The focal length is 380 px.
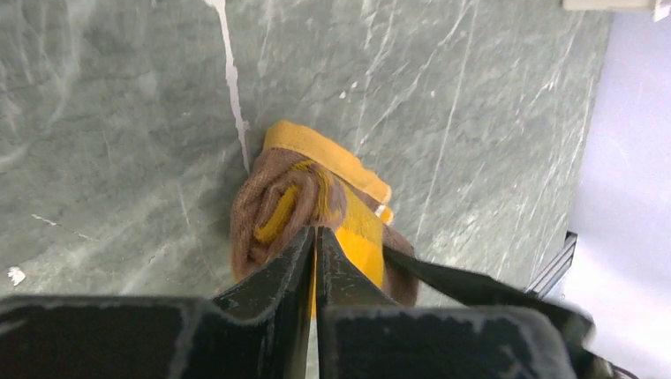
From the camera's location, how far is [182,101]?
0.163 m

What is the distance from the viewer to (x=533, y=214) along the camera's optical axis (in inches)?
20.56

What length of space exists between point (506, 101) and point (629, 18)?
1.140ft

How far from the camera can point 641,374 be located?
720mm

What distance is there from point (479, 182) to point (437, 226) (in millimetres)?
75

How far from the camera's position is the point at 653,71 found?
56.2 centimetres

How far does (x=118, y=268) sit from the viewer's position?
0.164 metres

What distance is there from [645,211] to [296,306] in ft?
2.475

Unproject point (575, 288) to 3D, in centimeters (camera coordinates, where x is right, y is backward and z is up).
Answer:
(47.9, -76.1, -19.8)

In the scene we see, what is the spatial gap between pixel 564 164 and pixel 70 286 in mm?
607

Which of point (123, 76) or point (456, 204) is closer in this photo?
point (123, 76)

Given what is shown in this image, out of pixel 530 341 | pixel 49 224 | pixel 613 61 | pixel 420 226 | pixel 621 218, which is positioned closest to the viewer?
pixel 530 341

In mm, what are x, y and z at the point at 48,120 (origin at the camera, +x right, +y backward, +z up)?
(-102, -133, 25)

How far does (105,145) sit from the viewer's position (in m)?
0.147

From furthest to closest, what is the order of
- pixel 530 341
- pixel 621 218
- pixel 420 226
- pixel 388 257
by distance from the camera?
pixel 621 218
pixel 420 226
pixel 388 257
pixel 530 341

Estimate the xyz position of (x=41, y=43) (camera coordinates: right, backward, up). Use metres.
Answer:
(-0.099, -0.126, 0.050)

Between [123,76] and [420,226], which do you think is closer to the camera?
[123,76]

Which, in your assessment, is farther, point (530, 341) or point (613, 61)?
point (613, 61)

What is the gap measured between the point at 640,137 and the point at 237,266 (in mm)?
686

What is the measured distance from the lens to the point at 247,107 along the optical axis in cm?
18.5

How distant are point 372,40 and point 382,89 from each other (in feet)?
0.106

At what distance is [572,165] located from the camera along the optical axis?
1.934 feet

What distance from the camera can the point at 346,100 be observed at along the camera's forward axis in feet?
0.750
